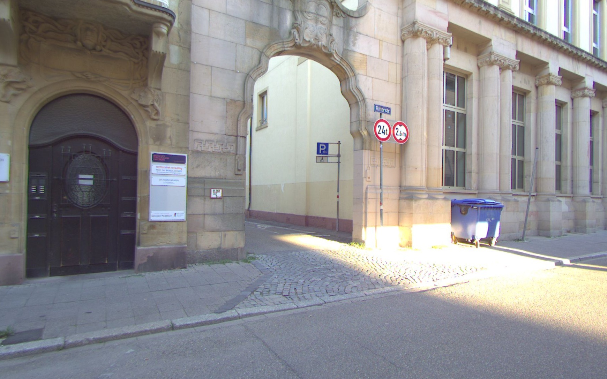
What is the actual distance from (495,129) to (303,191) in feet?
23.4

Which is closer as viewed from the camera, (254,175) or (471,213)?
(471,213)

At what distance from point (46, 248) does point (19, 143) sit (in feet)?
5.40

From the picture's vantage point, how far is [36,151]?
547 centimetres

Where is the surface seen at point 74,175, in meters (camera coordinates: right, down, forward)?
(-3.88, -0.23, 5.74)

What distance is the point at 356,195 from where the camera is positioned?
9302mm

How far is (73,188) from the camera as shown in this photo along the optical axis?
5787 millimetres

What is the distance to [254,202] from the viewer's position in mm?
18495

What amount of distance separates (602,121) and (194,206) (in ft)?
63.9

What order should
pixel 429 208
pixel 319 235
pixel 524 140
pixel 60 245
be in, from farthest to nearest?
1. pixel 524 140
2. pixel 319 235
3. pixel 429 208
4. pixel 60 245

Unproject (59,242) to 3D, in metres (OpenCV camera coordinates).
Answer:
(-4.08, 0.85, 5.67)

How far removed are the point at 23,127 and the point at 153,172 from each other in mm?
1997

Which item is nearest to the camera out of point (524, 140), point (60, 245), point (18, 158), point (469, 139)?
point (18, 158)

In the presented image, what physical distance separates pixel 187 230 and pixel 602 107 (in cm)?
1988

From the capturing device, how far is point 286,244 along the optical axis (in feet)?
28.7

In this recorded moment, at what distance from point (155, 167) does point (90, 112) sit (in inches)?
246

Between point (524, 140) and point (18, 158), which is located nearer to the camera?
point (18, 158)

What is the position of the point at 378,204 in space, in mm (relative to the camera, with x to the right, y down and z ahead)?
(1974, 375, 9058)

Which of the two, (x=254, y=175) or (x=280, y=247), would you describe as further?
(x=254, y=175)

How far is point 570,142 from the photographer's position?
1514cm

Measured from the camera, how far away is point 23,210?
213 inches

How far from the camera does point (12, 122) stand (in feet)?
16.8

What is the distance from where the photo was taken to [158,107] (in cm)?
611
